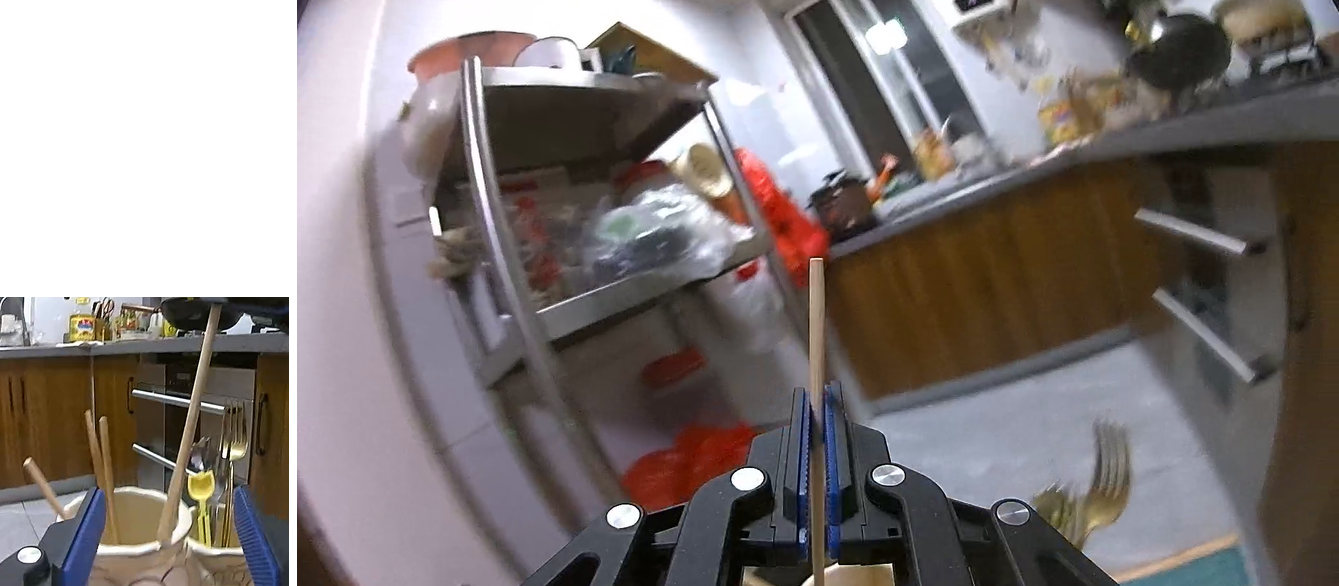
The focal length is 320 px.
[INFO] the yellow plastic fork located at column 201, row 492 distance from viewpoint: 27.6 cm
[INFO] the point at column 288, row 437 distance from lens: 65.5 cm
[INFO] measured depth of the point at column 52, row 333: 192.9 cm
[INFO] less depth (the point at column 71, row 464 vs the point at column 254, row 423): The point at column 254, row 423
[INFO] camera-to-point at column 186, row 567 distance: 18.5 cm
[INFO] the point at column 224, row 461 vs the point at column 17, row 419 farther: The point at column 17, row 419
